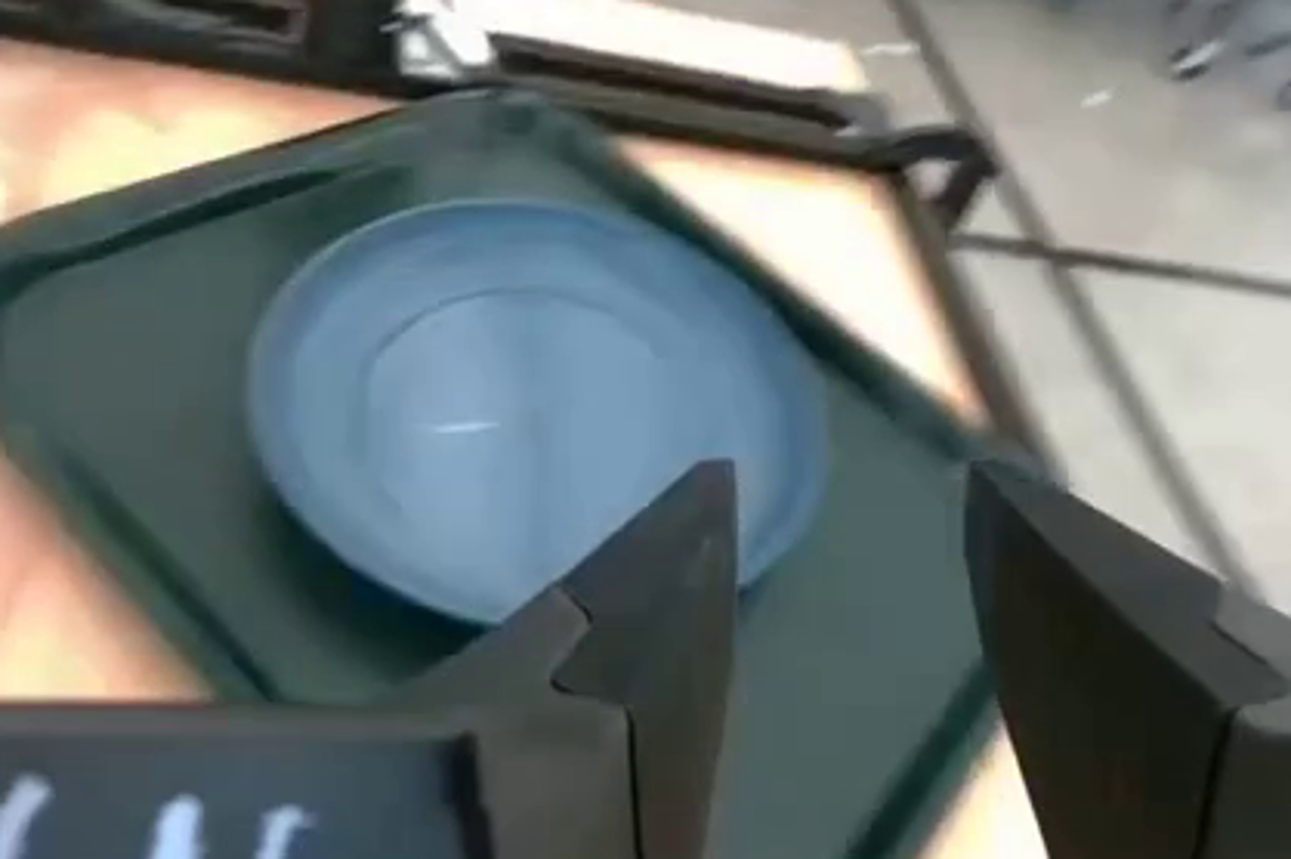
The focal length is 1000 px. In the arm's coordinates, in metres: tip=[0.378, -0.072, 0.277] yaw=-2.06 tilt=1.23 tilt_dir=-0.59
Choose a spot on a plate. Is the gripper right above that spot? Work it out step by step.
Plate: pixel (535, 427)
Going straight down, the gripper lands: below the picture
Offset right in the picture ~ -0.034 m
Offset up in the picture ~ 0.238 m
Picture right, in the arm's axes = (cos(yaw), sin(yaw)) = (cos(-2.06), sin(-2.06)) = (-0.470, -0.883)
Picture up, in the arm's axes = (-sin(yaw), cos(yaw)) = (0.883, -0.470)
Move = offset right * picture right + offset up * picture up = -0.034 * (-0.470, -0.883) + 0.238 * (0.883, -0.470) = (0.226, -0.082) m
New position = tip + move = (0.378, -0.072) + (0.226, -0.082) = (0.604, -0.154) m
Length of the move = sqrt(0.226**2 + (-0.082)**2) = 0.240 m
Lined up (within 0.02 m)? 0.240 >= 0.02, so no
